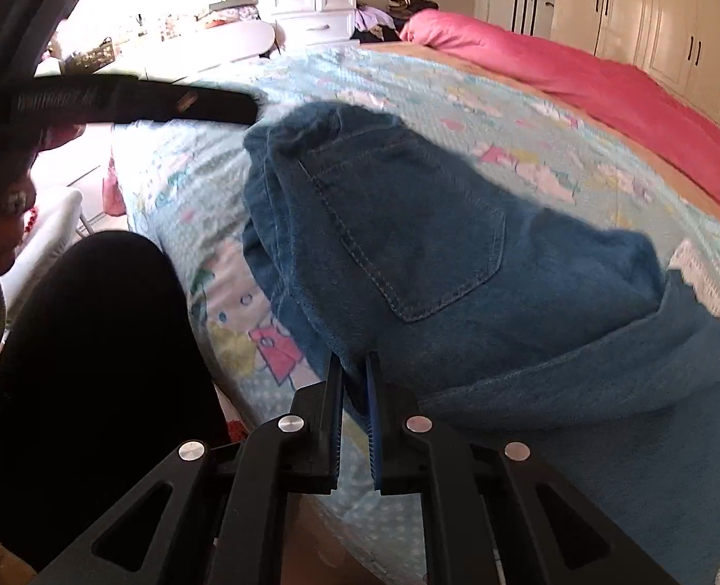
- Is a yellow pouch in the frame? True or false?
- false
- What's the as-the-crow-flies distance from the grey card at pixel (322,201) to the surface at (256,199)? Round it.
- no grey card in this image
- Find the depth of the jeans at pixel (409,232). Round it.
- 16 cm
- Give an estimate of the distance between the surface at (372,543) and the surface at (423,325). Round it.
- 11 cm
